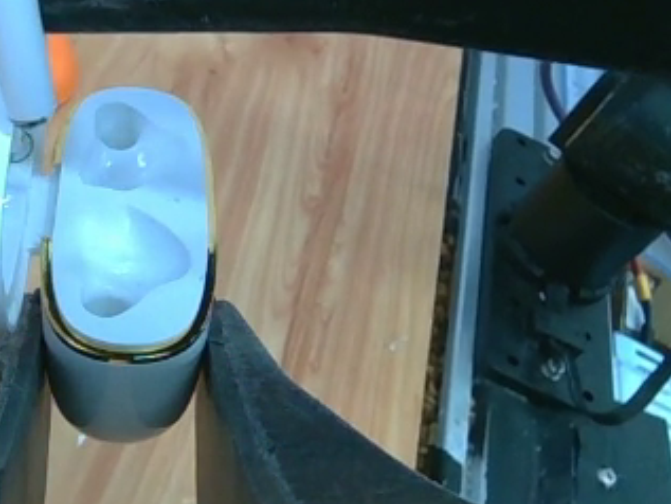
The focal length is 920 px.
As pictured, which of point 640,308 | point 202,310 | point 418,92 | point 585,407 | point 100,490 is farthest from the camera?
point 418,92

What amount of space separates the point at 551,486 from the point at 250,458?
0.379m

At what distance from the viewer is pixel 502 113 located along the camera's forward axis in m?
0.632

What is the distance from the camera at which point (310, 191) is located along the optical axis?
1.637 feet

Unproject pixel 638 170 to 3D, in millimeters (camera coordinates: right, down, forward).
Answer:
(131, -37, 445)

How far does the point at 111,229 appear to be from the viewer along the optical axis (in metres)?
0.114

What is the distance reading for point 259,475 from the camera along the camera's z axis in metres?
0.084

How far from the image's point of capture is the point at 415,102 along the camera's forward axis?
59.8cm

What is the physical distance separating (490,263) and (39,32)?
1.425 ft

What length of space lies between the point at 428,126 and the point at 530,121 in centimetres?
8.7

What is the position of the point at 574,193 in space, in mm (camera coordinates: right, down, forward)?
(115, -30, 490)

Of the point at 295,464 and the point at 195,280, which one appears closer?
the point at 295,464

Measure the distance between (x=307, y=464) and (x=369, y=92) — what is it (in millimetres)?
511

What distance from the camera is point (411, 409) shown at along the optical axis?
43.6 centimetres

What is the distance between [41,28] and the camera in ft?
0.317

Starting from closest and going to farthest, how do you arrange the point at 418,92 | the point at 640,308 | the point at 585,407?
the point at 585,407
the point at 640,308
the point at 418,92

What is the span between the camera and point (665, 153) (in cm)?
43.5

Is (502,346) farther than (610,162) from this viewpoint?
Yes

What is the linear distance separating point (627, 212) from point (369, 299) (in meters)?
0.130

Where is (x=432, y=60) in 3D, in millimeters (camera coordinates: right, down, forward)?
(62, -130, 641)

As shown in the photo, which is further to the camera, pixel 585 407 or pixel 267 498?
pixel 585 407

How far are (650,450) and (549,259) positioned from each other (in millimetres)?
103

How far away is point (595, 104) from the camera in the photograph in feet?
1.489
